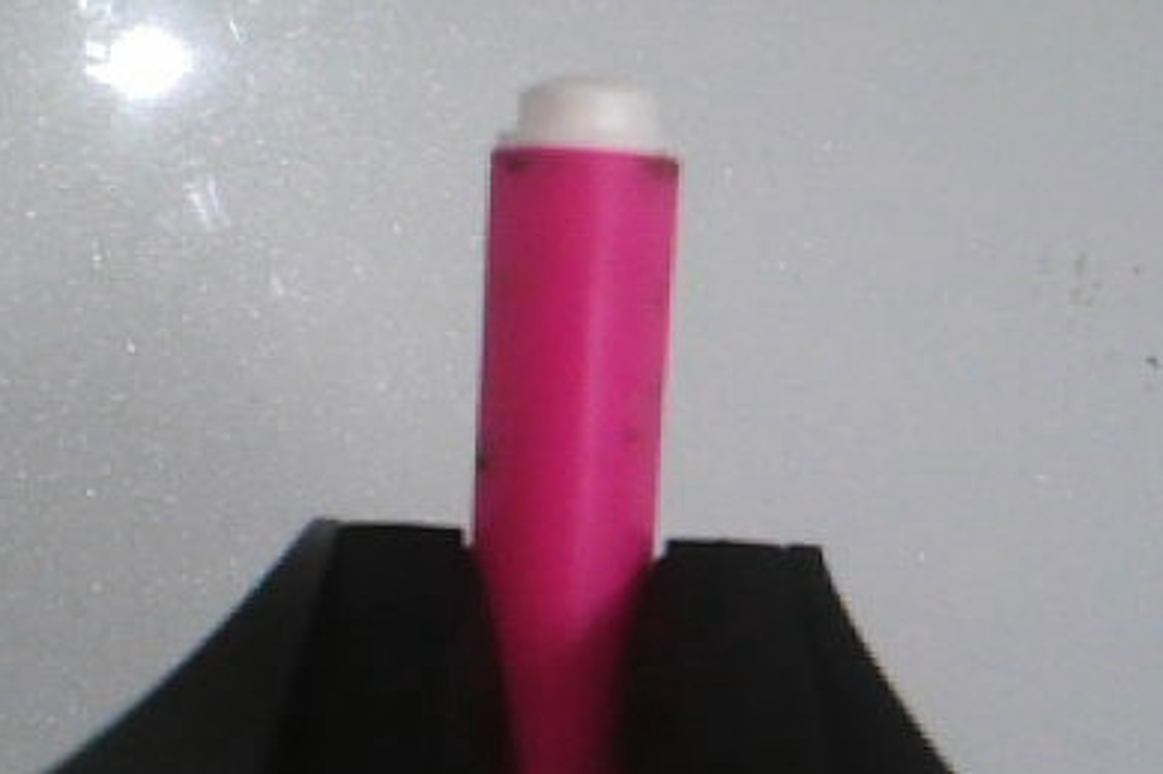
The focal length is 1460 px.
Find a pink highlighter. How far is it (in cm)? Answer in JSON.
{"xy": [581, 231], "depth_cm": 10.4}
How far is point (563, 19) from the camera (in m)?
0.253
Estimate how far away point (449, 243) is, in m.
0.243
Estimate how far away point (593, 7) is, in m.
0.254
